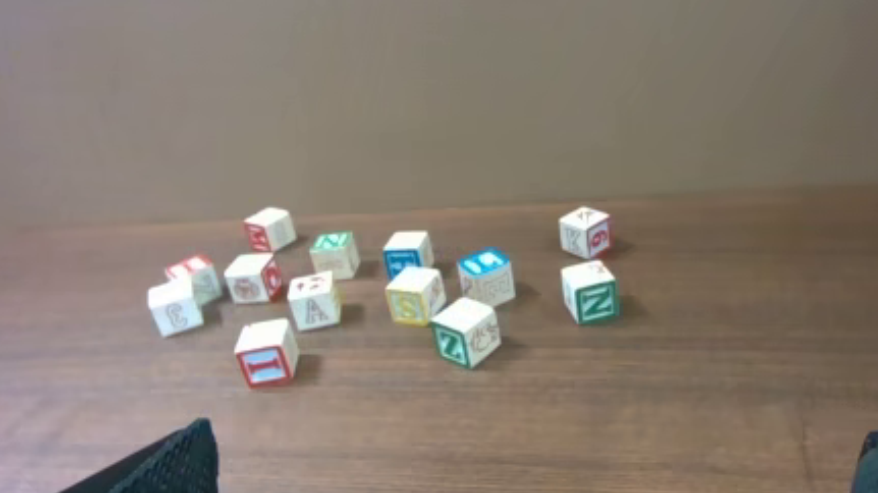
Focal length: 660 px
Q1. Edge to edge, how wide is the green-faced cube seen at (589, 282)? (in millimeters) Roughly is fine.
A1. 36mm

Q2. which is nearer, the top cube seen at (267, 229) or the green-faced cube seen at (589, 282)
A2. The green-faced cube

